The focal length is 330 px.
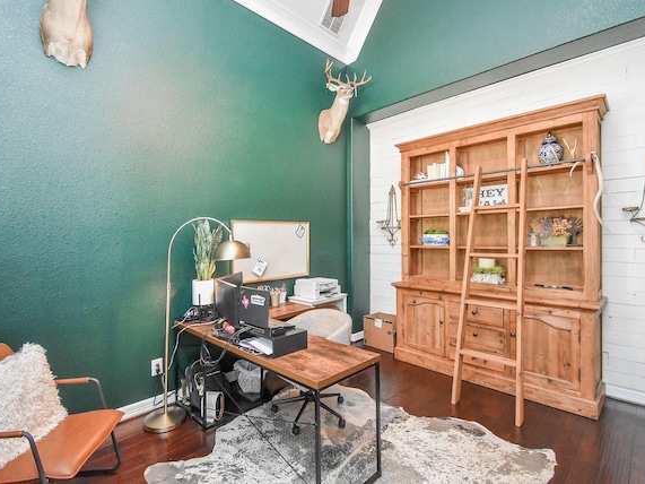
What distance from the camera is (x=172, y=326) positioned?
2.75m

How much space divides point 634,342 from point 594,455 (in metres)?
1.25

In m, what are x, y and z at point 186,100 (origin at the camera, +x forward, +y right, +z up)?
(2.85, -1.21, 1.26)

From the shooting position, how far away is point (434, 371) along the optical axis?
11.5 feet

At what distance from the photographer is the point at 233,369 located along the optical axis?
309 centimetres

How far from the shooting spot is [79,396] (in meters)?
2.31

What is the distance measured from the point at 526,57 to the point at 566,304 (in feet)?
7.13

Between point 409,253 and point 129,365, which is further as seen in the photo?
point 409,253

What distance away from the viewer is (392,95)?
387 cm

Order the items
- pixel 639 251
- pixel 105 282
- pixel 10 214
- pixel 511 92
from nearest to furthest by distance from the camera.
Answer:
1. pixel 10 214
2. pixel 105 282
3. pixel 639 251
4. pixel 511 92

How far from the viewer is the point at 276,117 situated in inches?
140

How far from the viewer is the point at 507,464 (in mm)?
2061

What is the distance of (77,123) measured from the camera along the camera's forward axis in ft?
7.48

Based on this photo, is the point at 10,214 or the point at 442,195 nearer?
the point at 10,214

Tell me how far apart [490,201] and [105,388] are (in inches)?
154

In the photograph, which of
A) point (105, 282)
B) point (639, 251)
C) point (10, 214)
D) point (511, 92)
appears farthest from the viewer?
point (511, 92)

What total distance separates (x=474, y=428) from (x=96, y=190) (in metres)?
3.31

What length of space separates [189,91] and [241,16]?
1.03m

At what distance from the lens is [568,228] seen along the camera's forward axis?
3040 millimetres

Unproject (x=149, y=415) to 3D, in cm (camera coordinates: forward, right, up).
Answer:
(251, -136, -136)

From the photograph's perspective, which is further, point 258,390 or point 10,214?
point 258,390

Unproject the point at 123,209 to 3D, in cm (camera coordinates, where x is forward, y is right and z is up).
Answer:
(249, -156, 25)

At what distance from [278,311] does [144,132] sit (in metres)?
1.96
